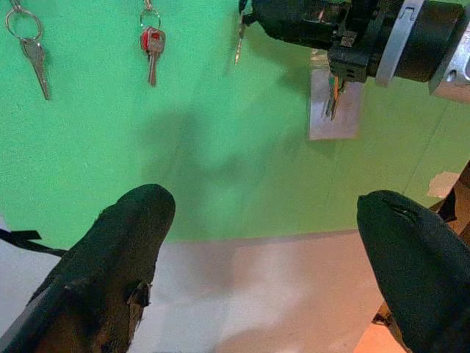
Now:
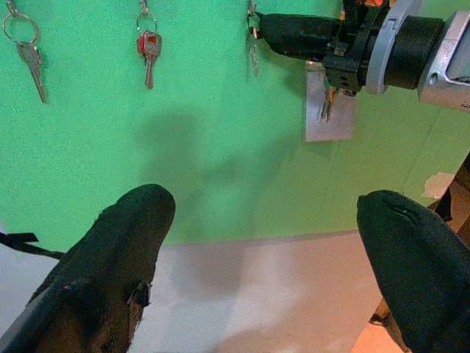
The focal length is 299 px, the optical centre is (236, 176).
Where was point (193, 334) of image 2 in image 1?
[194, 333]
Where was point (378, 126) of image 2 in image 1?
[382, 125]
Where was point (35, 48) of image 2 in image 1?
[38, 44]
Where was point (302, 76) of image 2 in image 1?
[306, 75]
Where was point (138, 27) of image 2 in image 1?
[141, 23]
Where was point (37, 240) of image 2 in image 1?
[39, 237]
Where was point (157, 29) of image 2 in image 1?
[161, 25]
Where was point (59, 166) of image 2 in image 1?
[61, 163]
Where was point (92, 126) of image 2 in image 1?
[95, 123]
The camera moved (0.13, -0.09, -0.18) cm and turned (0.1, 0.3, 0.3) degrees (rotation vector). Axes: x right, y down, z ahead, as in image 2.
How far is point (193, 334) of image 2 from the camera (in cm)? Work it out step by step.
Same point in image 1: (194, 333)
Lens distortion: small
Corrected for the turn = (194, 333) rotated by (-0.1, -0.3, -0.3) degrees = (193, 334)
Shift in x = 193 - 193 = 0 px, too small to triangulate
Depth: about 57.7 cm
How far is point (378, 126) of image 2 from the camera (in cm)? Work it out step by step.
Same point in image 1: (382, 125)
Lens distortion: small
Corrected for the turn = (382, 125) rotated by (-0.1, -0.3, -0.3) degrees = (380, 125)
Shift in x = 380 - 378 = 2 px, too small to triangulate
Depth: about 35.2 cm
